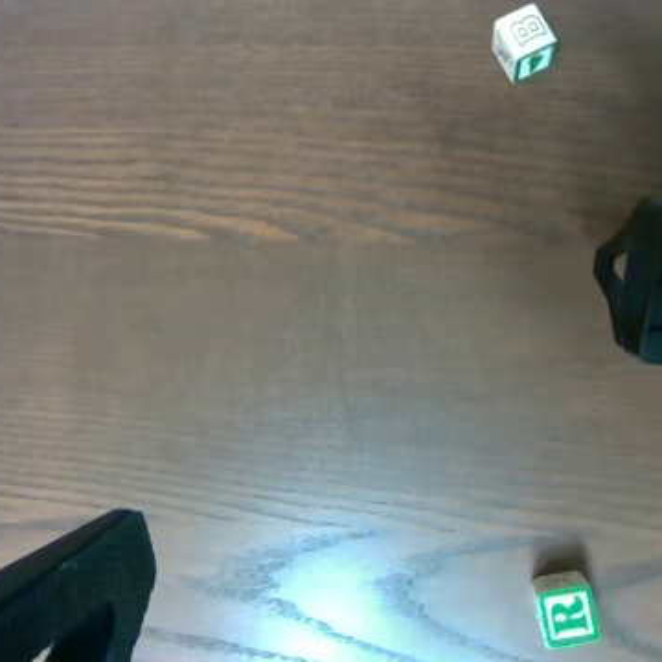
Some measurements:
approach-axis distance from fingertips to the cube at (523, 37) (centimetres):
34
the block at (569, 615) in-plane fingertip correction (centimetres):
8 to the right, 20 down
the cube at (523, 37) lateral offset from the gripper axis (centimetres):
6 to the right
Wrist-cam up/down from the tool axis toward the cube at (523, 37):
up
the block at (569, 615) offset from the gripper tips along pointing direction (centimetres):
15
